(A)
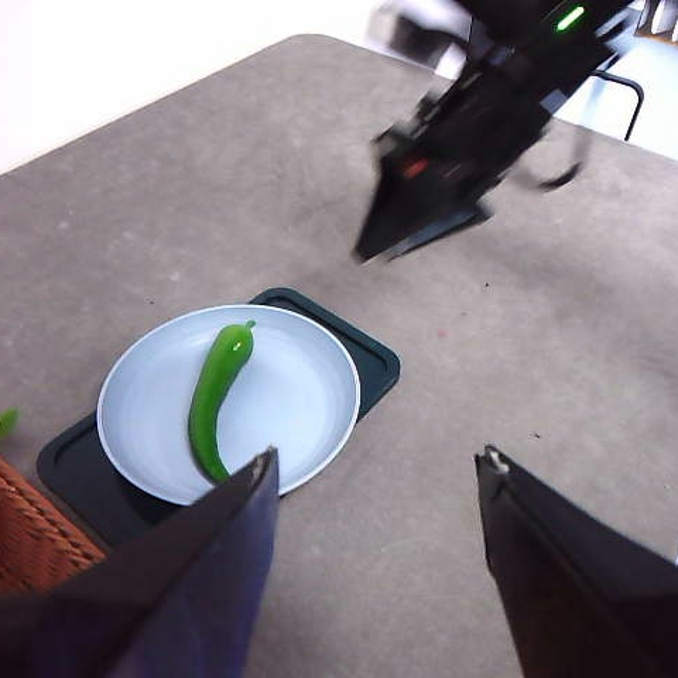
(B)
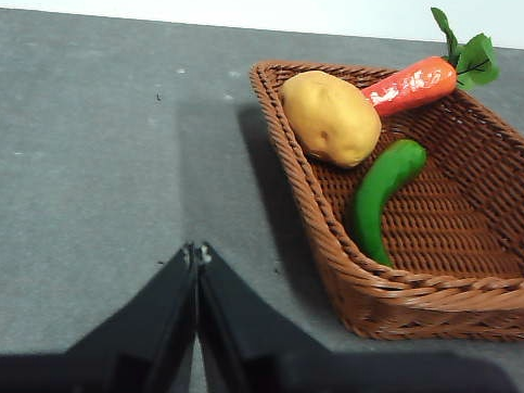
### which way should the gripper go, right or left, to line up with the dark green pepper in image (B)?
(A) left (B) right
B

